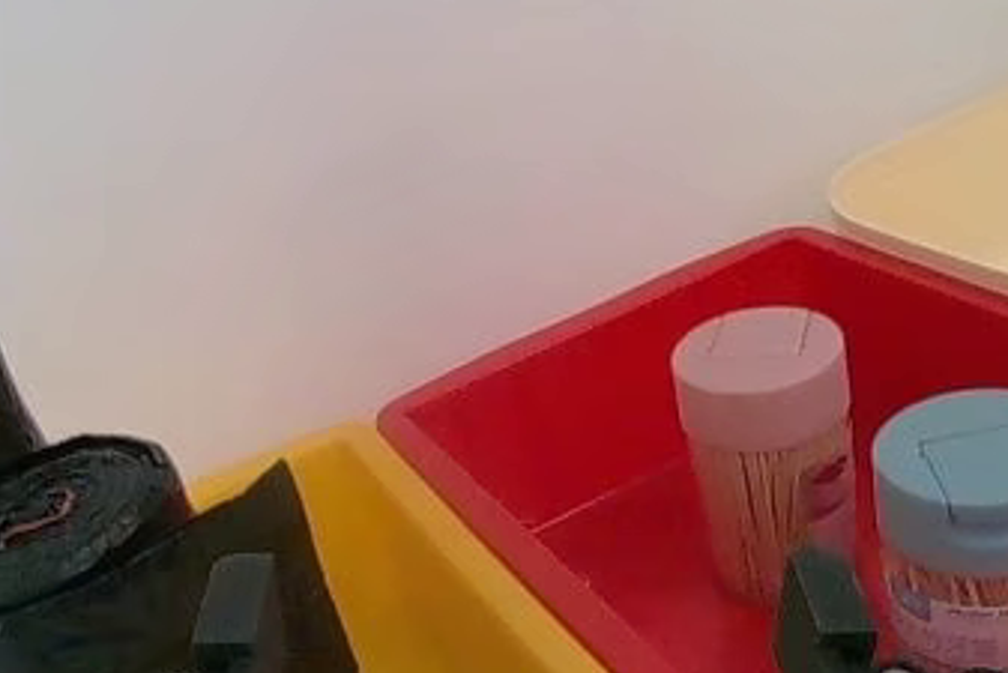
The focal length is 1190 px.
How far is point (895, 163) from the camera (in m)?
0.463
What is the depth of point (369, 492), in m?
0.373
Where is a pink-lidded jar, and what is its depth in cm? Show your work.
Location: (764, 387)
Edge pixels: (693, 466), (850, 442)
Span in the image = √((850 - 693)² + (466 - 442)²) = 159 px
Physical span ≈ 4.6 cm
Depth = focal length × physical span / span in the image = 1190 × 4.6 / 159 = 34.4 cm
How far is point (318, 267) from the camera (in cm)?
44.7
